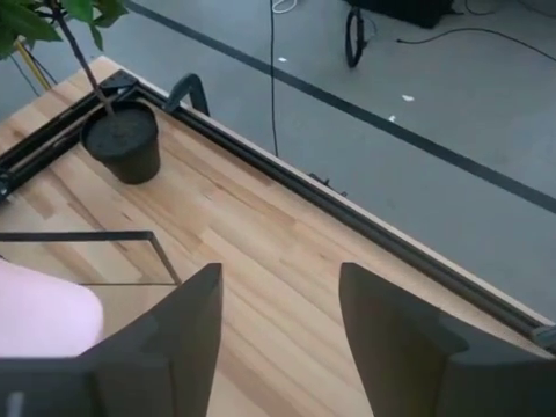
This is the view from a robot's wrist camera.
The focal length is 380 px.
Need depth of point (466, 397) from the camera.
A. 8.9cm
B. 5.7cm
B. 5.7cm
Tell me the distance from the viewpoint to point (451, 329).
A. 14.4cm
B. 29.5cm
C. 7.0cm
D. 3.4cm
C. 7.0cm
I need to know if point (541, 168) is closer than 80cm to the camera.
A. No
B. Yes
A. No
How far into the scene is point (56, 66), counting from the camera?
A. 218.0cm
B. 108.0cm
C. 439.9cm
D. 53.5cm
A. 218.0cm
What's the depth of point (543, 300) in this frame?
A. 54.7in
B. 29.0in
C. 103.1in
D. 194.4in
A. 54.7in
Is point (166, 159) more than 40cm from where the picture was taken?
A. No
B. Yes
B. Yes
